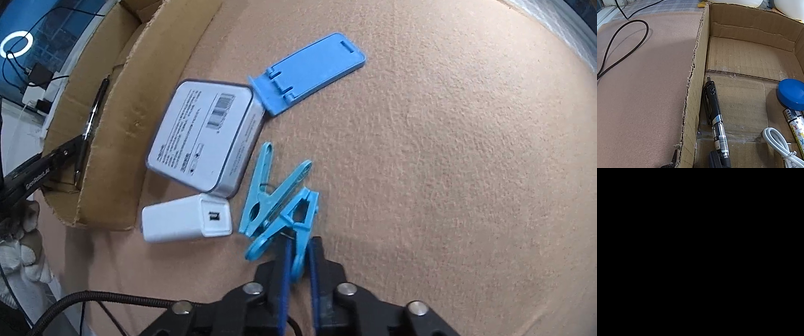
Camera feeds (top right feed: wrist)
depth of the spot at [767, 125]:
14.1 centimetres
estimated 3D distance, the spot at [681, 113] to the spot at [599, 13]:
43.9 centimetres
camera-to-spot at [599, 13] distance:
33.3 centimetres
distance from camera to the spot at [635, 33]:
25.9 centimetres
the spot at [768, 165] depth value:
11.4 centimetres
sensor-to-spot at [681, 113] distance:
15.5 centimetres
